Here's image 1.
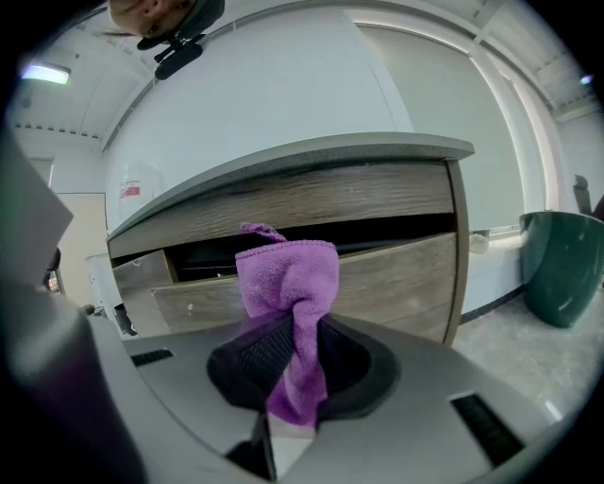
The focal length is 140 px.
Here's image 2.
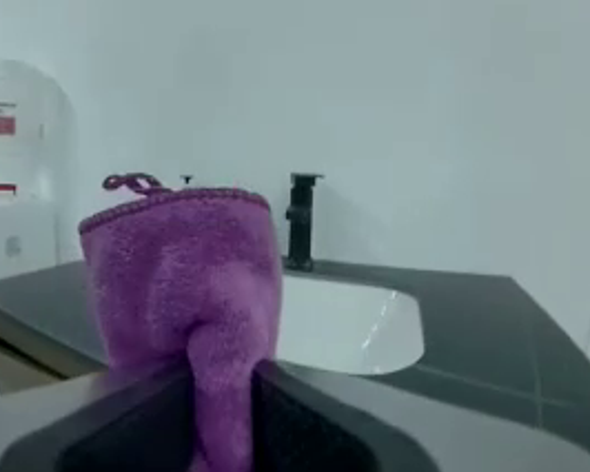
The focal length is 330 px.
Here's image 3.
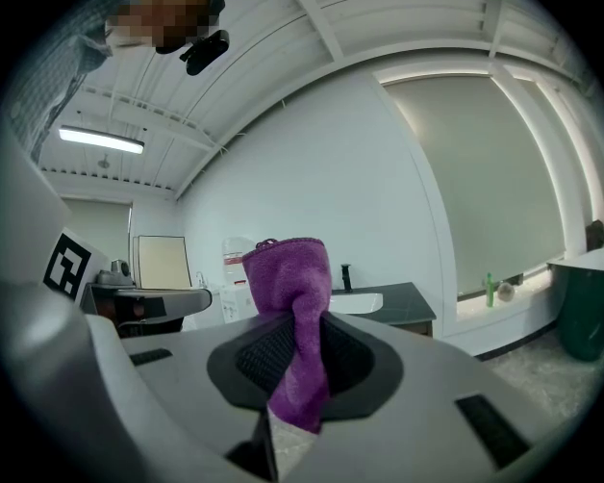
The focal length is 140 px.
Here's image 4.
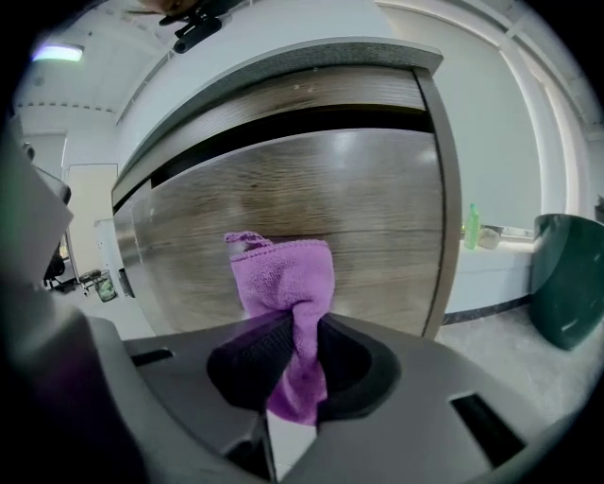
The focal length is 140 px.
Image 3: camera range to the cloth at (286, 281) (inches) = 4
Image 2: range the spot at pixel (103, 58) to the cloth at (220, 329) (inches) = 42
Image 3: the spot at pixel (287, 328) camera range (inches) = 3
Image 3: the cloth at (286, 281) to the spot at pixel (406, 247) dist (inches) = 38
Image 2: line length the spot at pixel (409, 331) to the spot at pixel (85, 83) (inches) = 43
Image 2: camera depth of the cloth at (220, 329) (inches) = 4
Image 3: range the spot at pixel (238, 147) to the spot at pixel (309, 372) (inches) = 90
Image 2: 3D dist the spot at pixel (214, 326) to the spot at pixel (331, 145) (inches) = 25
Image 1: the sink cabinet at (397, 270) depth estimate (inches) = 4
